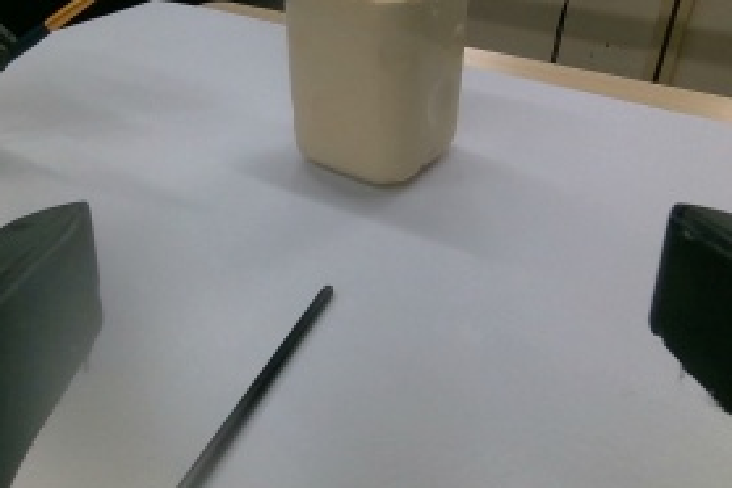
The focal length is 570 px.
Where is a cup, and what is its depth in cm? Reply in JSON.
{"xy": [373, 9], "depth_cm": 27.4}
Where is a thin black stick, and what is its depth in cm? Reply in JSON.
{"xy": [250, 397], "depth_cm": 21.3}
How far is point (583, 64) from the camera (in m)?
1.468
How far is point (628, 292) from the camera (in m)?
0.254
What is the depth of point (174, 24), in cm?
62.7
